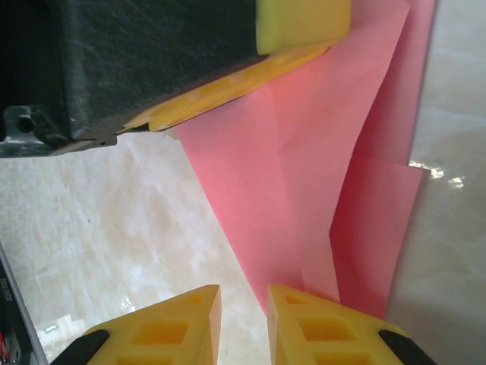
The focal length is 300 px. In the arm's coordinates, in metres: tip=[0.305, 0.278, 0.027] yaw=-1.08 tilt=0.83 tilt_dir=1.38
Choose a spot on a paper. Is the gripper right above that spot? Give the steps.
Paper: at (269, 153)
Going straight down, the gripper lands at: (274, 286)
Error right in the image ≈ -0.001 m
Error up in the image ≈ 0.047 m
Image right, in the arm's axes = (cos(yaw), sin(yaw)) = (cos(-1.08), sin(-1.08)) = (0.471, -0.882)
Image up, in the arm's axes = (-sin(yaw), cos(yaw)) = (0.882, 0.471)
Move = error right × image right + error up × image up = -0.001 × (0.471, -0.882) + 0.047 × (0.882, 0.471) = (0.041, 0.023) m
New position = tip + move = (0.305, 0.278) + (0.041, 0.023) = (0.346, 0.301) m
Length of the move = √(0.041² + 0.023²) = 0.047 m
Lined up (within 0.02 m)? 0.047 ≥ 0.02, so no
